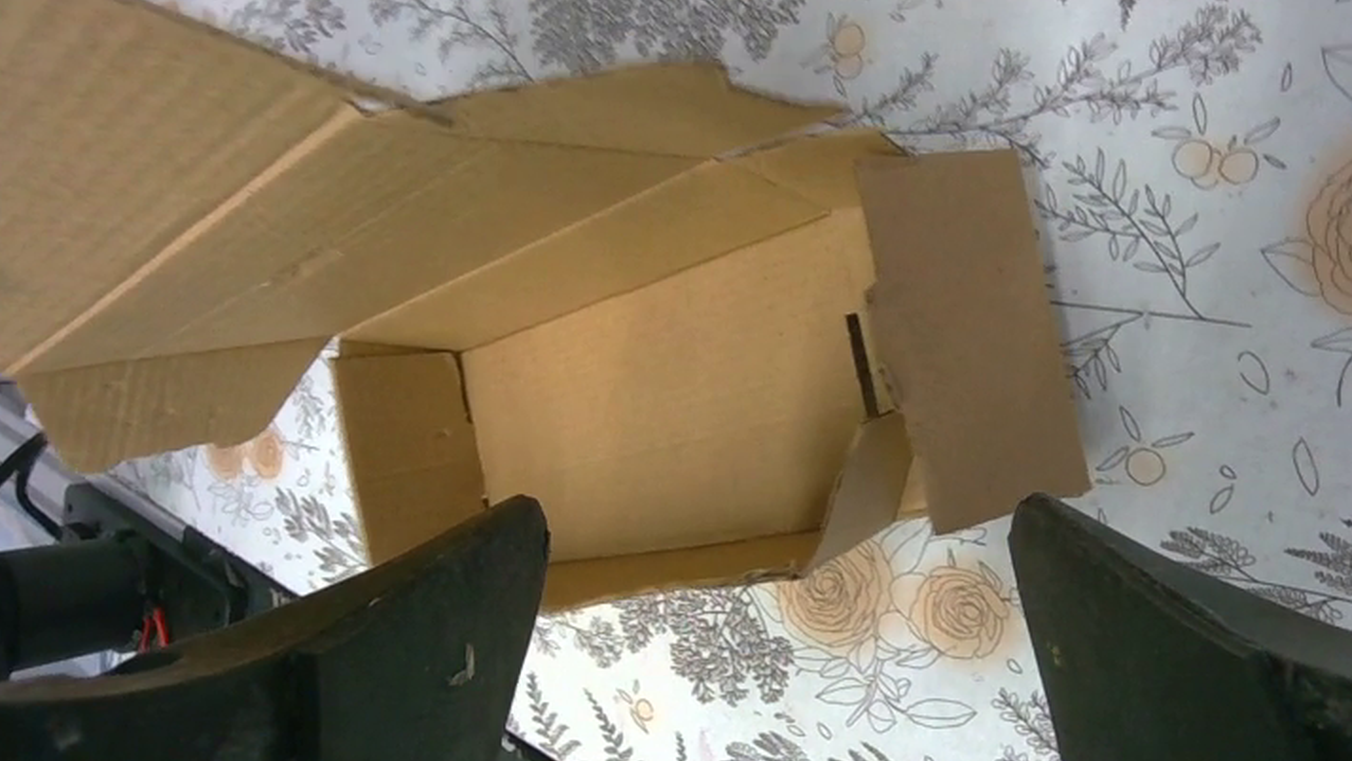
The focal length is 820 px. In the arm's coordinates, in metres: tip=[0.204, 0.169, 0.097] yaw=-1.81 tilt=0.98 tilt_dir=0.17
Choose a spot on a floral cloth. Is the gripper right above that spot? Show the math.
Floral cloth: pixel (1284, 118)
Where the gripper would land: (955, 473)
Offset right in the picture: about 0.081 m
Offset up in the picture: about 0.088 m
Picture right, in the arm's axes = (cos(yaw), sin(yaw)) = (cos(-1.81), sin(-1.81)) = (-0.237, -0.972)
Picture up, in the arm's axes = (-sin(yaw), cos(yaw)) = (0.972, -0.237)
Move = offset right * picture right + offset up * picture up = 0.081 * (-0.237, -0.972) + 0.088 * (0.972, -0.237) = (0.066, -0.100) m
Target = tip + move = (0.204, 0.169) + (0.066, -0.100) = (0.270, 0.069) m
Distance to move = sqrt(0.066^2 + (-0.100)^2) = 0.120 m
Lined up (within 0.02 m)? 0.120 >= 0.02, so no
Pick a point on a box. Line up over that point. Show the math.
Box: pixel (682, 309)
Where the gripper would land: (955, 473)
Offset right in the picture: about -0.089 m
Offset up in the picture: about 0.051 m
Picture right, in the arm's axes = (cos(yaw), sin(yaw)) = (cos(-1.81), sin(-1.81)) = (-0.237, -0.972)
Picture up, in the arm's axes = (-sin(yaw), cos(yaw)) = (0.972, -0.237)
Move = offset right * picture right + offset up * picture up = -0.089 * (-0.237, -0.972) + 0.051 * (0.972, -0.237) = (0.071, 0.074) m
Target = tip + move = (0.204, 0.169) + (0.071, 0.074) = (0.275, 0.243) m
Distance to move = sqrt(0.071^2 + 0.074^2) = 0.103 m
Lined up before moving (within 0.02 m)? 0.103 >= 0.02, so no
